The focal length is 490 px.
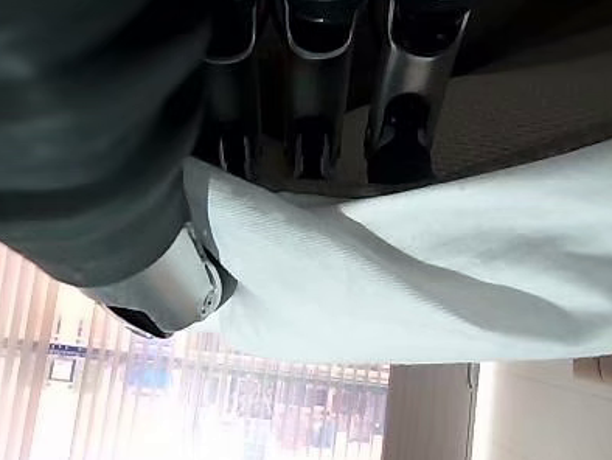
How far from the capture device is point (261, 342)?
0.490 feet

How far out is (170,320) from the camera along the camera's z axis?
118 mm

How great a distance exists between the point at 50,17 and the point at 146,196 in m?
0.040

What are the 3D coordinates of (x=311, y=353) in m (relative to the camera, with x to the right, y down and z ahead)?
(0.002, 0.038, 0.148)

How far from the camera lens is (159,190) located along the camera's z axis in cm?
10.4

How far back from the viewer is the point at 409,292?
10.8cm

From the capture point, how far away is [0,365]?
1.411 meters

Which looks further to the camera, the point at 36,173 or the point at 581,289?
the point at 581,289

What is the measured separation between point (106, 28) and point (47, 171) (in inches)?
1.04

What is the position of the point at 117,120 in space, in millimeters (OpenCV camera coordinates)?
(-32, -19, 83)

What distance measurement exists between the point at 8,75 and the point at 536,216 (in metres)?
0.097

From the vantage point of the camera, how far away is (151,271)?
0.356 feet

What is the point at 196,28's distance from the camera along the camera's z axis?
87 mm

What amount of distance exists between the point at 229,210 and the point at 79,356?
5.189ft

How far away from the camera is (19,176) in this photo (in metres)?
0.081

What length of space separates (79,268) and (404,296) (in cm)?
7.3

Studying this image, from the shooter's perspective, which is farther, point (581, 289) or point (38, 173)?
point (581, 289)

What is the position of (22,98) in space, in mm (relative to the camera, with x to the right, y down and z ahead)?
(-42, -19, 70)

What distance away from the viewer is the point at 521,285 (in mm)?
117

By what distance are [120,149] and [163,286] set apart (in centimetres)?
3.6
